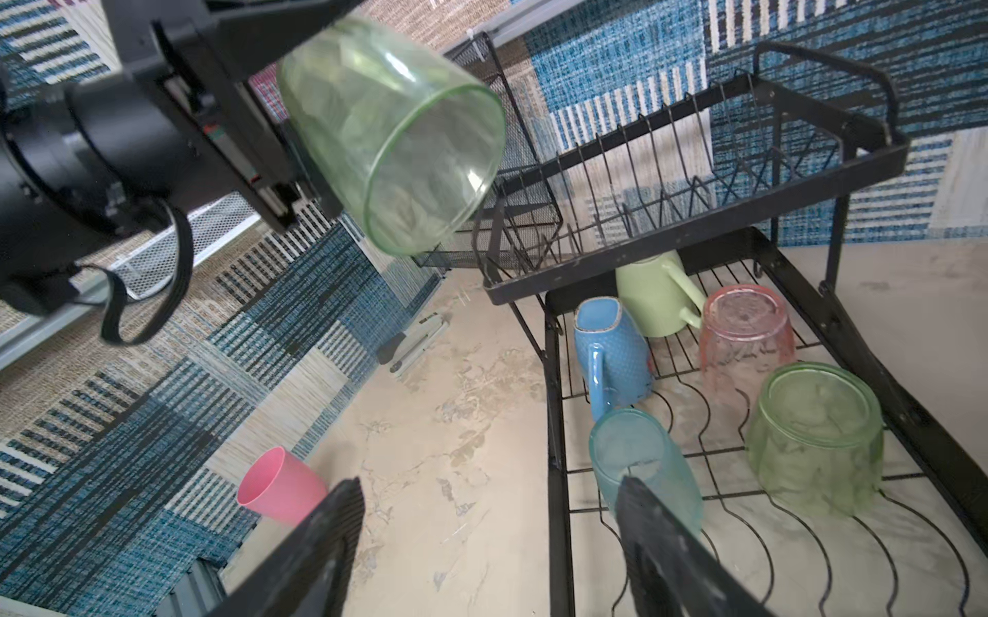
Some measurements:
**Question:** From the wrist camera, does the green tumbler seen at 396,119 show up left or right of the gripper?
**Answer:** Left

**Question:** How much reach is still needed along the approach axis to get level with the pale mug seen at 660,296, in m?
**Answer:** About 0.313 m

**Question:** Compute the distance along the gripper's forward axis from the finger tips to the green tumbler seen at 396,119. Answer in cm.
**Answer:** About 8.9 cm

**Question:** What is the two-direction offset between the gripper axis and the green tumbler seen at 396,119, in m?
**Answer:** Left by 0.037 m, then up by 0.088 m

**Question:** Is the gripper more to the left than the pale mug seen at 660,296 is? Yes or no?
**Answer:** Yes

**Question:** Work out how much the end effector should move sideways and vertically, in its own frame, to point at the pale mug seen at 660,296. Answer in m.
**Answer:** Right by 0.202 m, then down by 0.088 m

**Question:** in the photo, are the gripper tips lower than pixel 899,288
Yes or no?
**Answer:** Yes

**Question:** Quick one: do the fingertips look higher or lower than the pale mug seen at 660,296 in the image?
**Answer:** Lower

